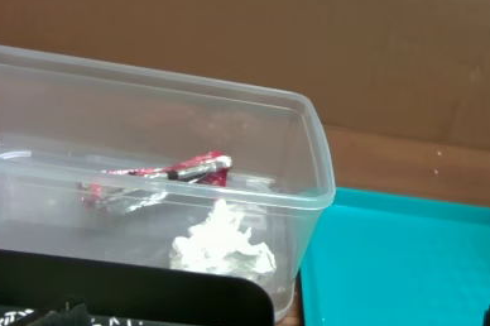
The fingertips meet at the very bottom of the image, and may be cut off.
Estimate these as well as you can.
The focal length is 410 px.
Query: What's the depth to the black tray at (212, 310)?
Result: 0.274 metres
Query: Tell me the sideways offset of the black tray relative to the end effector.
Result: 0.050 metres left
